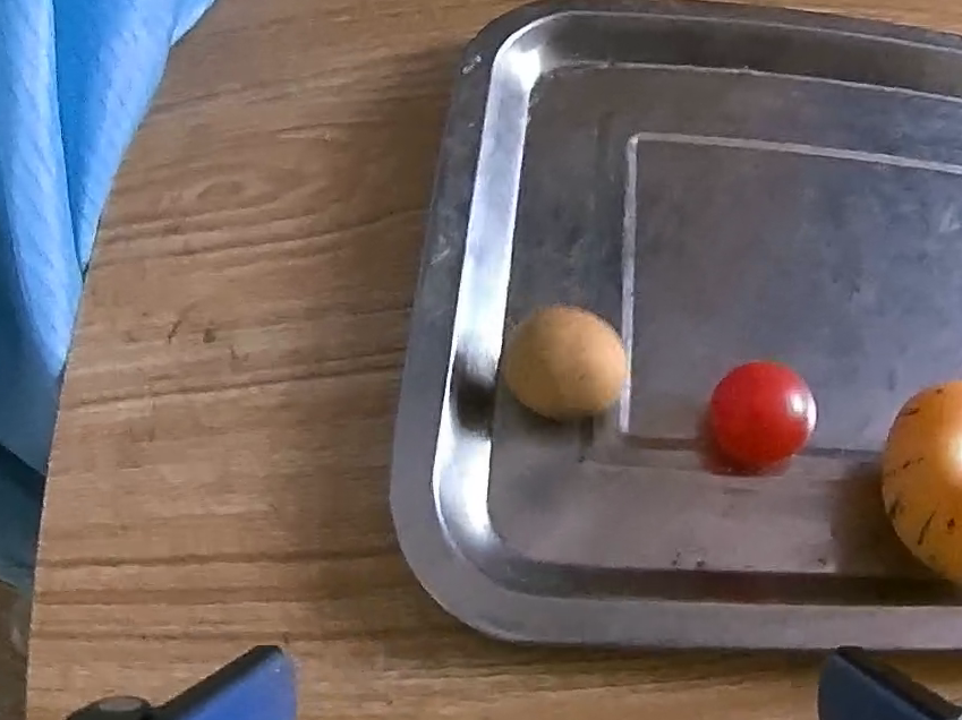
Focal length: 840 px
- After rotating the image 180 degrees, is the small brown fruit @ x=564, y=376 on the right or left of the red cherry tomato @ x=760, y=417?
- right
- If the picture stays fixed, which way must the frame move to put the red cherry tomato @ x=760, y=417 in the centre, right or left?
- right
